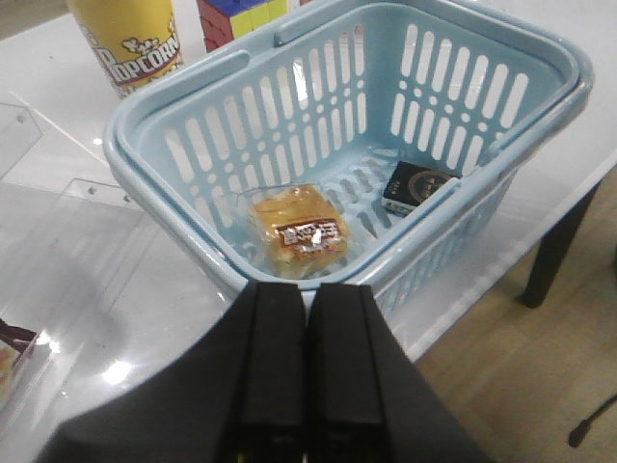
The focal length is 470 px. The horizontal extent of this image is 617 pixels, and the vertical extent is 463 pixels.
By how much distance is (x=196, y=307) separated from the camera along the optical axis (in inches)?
17.52

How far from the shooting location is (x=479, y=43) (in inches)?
15.76

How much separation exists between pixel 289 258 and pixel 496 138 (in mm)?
217

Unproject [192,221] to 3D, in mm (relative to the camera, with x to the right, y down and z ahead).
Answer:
(-66, 6, 268)

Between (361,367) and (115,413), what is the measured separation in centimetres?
3.9

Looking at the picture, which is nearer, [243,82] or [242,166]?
[243,82]

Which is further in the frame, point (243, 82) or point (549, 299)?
point (549, 299)

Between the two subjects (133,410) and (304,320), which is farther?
(304,320)

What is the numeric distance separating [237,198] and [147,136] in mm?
127

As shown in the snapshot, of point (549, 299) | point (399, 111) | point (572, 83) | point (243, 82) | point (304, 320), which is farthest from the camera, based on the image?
point (549, 299)

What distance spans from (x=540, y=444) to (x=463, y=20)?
1.03 metres

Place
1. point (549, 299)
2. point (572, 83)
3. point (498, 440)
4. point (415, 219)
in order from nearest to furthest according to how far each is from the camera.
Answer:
point (415, 219)
point (572, 83)
point (498, 440)
point (549, 299)

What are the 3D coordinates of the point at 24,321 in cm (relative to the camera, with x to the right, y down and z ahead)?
(-26.8, 10.5, 44.9)

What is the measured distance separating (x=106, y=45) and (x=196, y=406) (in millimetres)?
548

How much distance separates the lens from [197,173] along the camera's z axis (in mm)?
406

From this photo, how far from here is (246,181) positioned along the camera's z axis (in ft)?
1.49

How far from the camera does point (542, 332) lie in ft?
4.05

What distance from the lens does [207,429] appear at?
6.2 cm

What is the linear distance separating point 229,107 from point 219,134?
2.5 cm

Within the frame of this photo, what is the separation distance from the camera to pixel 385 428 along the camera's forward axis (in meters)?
0.07

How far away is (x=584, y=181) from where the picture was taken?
1.669 ft

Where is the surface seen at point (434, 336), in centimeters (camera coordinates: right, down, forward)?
(10.9, 11.0, 41.6)

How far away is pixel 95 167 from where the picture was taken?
22.76 inches
